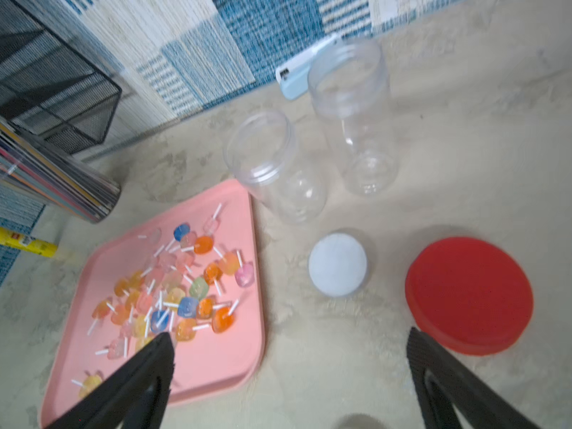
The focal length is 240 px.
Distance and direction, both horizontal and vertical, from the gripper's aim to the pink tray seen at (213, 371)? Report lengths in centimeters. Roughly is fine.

left: 8 cm; down: 14 cm

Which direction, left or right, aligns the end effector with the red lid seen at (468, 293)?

right

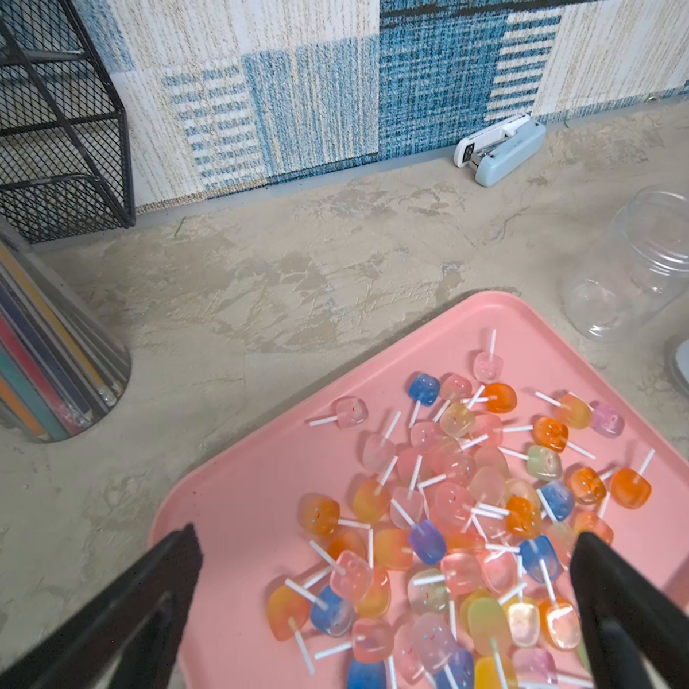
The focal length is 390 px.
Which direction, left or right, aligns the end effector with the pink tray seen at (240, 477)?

left

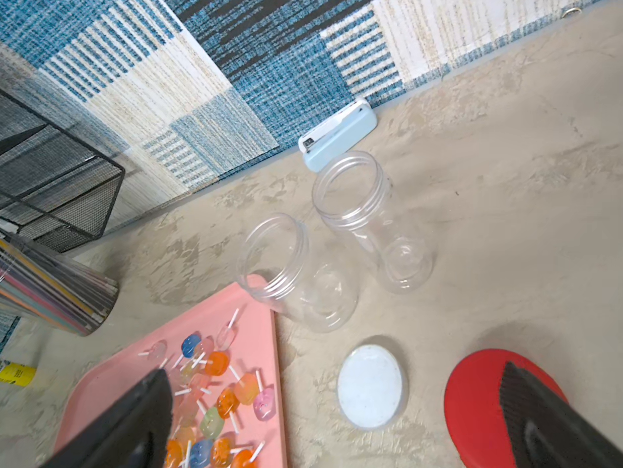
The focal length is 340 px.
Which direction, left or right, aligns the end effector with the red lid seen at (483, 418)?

right

